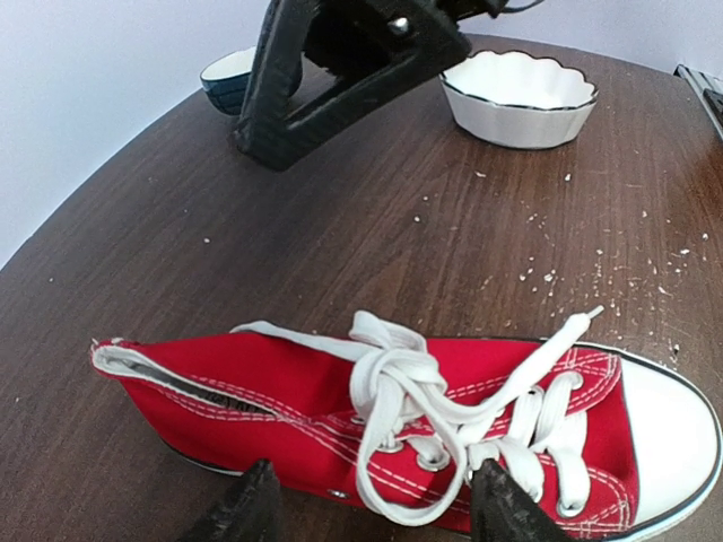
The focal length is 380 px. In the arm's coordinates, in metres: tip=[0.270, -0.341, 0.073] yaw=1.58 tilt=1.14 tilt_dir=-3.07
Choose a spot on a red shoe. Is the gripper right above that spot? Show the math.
Red shoe: pixel (380, 420)
Spot straight below the gripper: (377, 481)
Offset right in the picture ≈ 0.002 m
Offset up in the picture ≈ 0.015 m
Picture right, in the arm's axes = (cos(yaw), sin(yaw)) = (cos(1.58), sin(1.58)) = (-0.009, 1.000)
Picture up, in the arm's axes = (-sin(yaw), cos(yaw)) = (-1.000, -0.009)
Move = offset right × picture right + offset up × picture up = 0.002 × (-0.009, 1.000) + 0.015 × (-1.000, -0.009) = (-0.015, 0.002) m
Target = tip + move = (0.270, -0.341) + (-0.015, 0.002) = (0.255, -0.339) m
Distance to move = √((-0.015)² + 0.002²) = 0.015 m
Lined up (within 0.02 m)? 0.015 < 0.02, so yes
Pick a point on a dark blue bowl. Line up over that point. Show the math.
Dark blue bowl: pixel (224, 79)
Spot straight below the gripper: (377, 481)
Offset right in the picture ≈ -0.146 m
Offset up in the picture ≈ 0.336 m
Picture right, in the arm's axes = (cos(yaw), sin(yaw)) = (cos(1.58), sin(1.58)) = (-0.009, 1.000)
Picture up, in the arm's axes = (-sin(yaw), cos(yaw)) = (-1.000, -0.009)
Move = offset right × picture right + offset up × picture up = -0.146 × (-0.009, 1.000) + 0.336 × (-1.000, -0.009) = (-0.335, -0.149) m
Target = tip + move = (0.270, -0.341) + (-0.335, -0.149) = (-0.065, -0.490) m
Distance to move = √((-0.335)² + (-0.149)²) = 0.367 m
Lined up before moving (within 0.02 m)? 0.367 ≥ 0.02, so no
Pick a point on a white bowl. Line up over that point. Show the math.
White bowl: pixel (505, 113)
Spot straight below the gripper: (377, 481)
Offset right in the picture ≈ 0.094 m
Offset up in the picture ≈ 0.234 m
Picture right, in the arm's axes = (cos(yaw), sin(yaw)) = (cos(1.58), sin(1.58)) = (-0.009, 1.000)
Picture up, in the arm's axes = (-sin(yaw), cos(yaw)) = (-1.000, -0.009)
Move = offset right × picture right + offset up × picture up = 0.094 × (-0.009, 1.000) + 0.234 × (-1.000, -0.009) = (-0.235, 0.092) m
Target = tip + move = (0.270, -0.341) + (-0.235, 0.092) = (0.035, -0.249) m
Distance to move = √((-0.235)² + 0.092²) = 0.252 m
Lined up before moving (within 0.02 m)? 0.252 ≥ 0.02, so no
